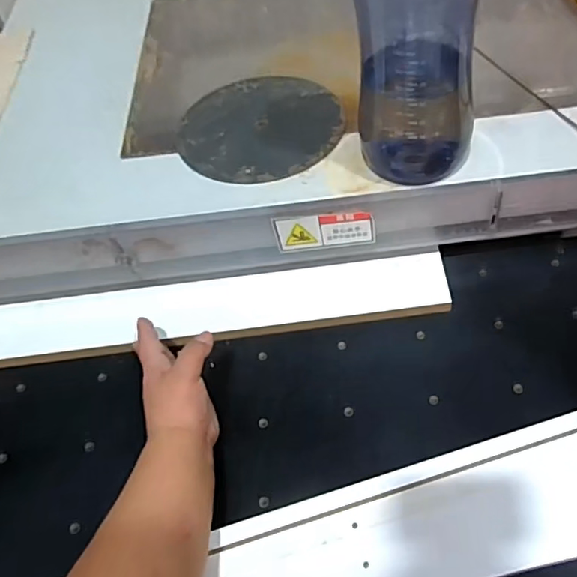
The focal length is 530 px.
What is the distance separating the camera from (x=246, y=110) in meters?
0.627

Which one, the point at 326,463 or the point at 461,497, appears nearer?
the point at 461,497

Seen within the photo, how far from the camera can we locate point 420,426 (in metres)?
0.473

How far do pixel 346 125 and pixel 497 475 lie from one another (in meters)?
0.392

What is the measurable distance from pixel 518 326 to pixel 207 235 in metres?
0.334

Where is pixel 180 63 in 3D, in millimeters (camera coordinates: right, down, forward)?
(-123, -269, 707)

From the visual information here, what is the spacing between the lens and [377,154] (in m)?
0.515

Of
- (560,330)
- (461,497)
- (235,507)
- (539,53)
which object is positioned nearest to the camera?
(461,497)

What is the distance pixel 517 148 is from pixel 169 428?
1.385 ft

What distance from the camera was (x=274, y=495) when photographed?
0.463 m

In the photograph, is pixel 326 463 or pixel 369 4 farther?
pixel 326 463

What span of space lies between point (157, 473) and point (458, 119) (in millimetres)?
395

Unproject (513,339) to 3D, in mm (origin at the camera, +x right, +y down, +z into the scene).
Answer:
(233, 53, 511)

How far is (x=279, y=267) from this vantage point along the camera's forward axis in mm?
595

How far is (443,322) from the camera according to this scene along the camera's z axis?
1.755 ft

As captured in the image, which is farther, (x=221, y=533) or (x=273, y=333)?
(x=273, y=333)

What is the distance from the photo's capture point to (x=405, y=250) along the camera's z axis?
0.573m

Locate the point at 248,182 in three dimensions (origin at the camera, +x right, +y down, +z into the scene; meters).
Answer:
(-0.035, -0.103, 0.559)

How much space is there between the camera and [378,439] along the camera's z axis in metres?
0.473

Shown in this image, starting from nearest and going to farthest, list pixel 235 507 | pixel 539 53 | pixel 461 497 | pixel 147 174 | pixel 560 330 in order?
1. pixel 461 497
2. pixel 235 507
3. pixel 560 330
4. pixel 147 174
5. pixel 539 53

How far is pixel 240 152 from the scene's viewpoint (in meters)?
0.586

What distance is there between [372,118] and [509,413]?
11.86 inches

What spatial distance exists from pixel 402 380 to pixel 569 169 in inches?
10.36
